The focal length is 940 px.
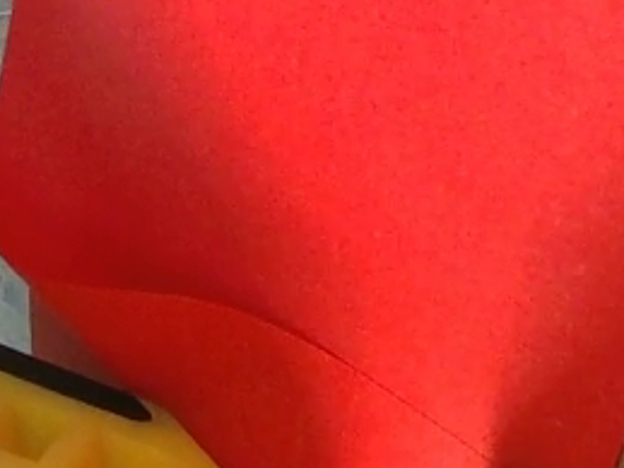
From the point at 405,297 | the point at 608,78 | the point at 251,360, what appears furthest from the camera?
the point at 251,360

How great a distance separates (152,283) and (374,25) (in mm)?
54

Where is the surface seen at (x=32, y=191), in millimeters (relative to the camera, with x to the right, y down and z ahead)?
(-39, -6, 140)

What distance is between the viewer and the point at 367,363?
0.103 meters

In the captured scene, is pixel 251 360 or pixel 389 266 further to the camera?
pixel 251 360

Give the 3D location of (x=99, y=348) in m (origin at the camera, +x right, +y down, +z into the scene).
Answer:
(-0.029, 0.016, 0.142)

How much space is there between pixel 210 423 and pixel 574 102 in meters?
0.072

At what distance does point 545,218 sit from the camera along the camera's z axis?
8.0 centimetres

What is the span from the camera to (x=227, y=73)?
0.346 feet

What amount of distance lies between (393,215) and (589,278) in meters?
0.022

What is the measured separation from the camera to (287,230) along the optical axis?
0.106 metres

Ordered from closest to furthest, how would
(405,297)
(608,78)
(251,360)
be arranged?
1. (608,78)
2. (405,297)
3. (251,360)

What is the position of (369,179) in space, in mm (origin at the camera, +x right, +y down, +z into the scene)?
(6, -5, 95)

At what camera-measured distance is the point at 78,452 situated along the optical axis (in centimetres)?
12.2

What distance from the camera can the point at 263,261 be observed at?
0.363 ft

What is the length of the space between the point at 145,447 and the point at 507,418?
55mm

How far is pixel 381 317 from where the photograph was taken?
99mm

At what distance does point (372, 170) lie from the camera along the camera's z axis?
94 millimetres

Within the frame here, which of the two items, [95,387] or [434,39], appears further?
[95,387]

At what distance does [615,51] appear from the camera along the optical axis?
71 millimetres

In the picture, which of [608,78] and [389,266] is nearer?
[608,78]

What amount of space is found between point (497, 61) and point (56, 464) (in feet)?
0.240

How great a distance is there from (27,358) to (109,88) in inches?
1.60
